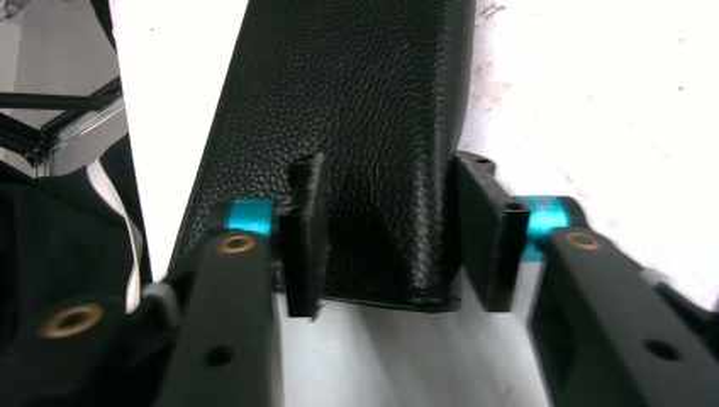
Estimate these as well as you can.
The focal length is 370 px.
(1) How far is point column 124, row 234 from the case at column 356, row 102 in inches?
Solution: Around 8.9in.
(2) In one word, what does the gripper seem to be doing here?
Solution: Grasping
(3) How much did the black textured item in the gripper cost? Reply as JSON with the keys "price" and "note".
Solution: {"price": null, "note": "The photo doesn't show what it cost."}
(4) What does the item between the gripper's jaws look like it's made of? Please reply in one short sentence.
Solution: It looks like black leather or imitation leather with a pebbled grain.
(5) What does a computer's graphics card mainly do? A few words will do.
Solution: Renders images for display
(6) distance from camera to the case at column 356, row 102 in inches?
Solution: It's roughly 4.1in from the lens.
